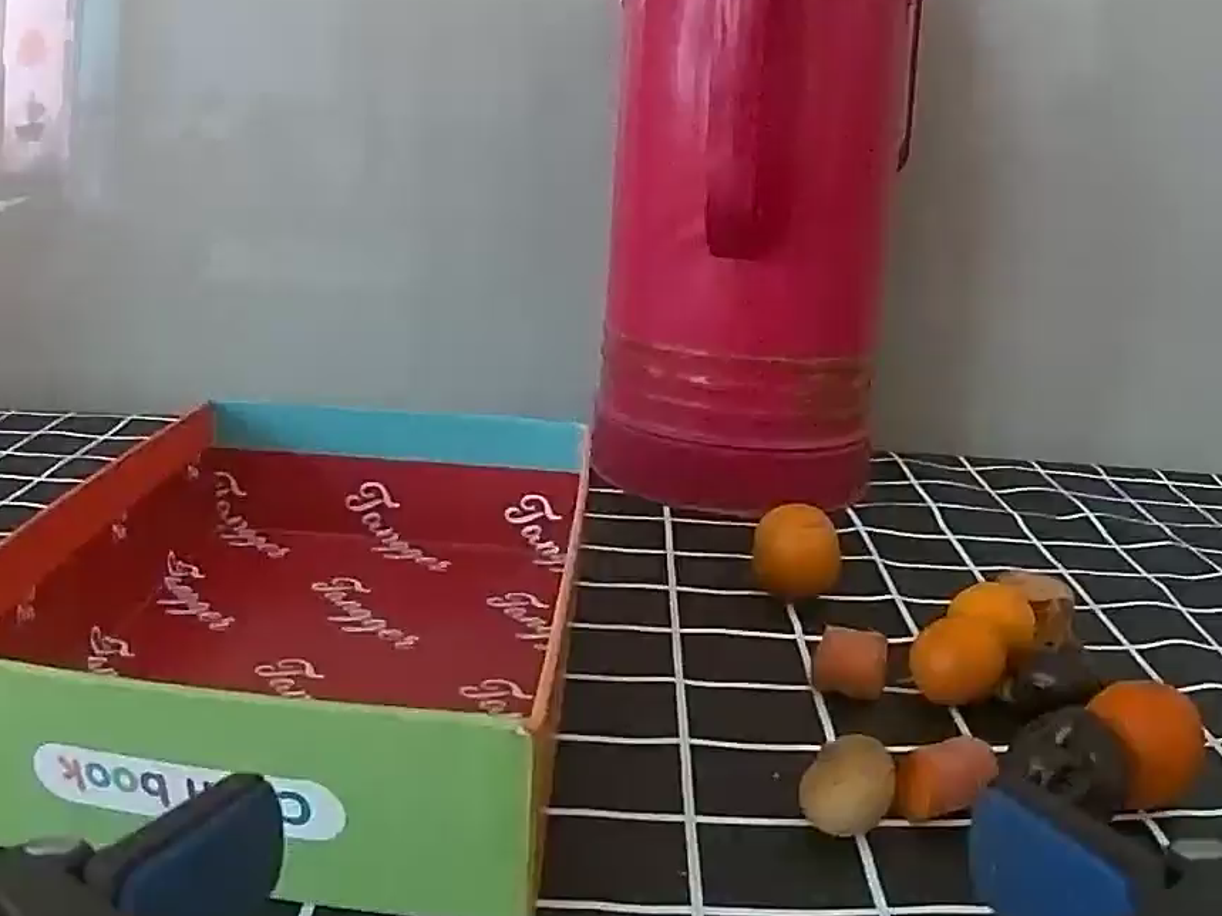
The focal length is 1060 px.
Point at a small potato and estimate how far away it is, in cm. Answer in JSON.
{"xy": [847, 781], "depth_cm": 26.8}
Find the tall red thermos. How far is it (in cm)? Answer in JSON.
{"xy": [750, 167], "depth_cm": 42.7}
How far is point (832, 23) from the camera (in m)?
0.43
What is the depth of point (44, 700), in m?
0.21
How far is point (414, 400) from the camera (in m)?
0.64
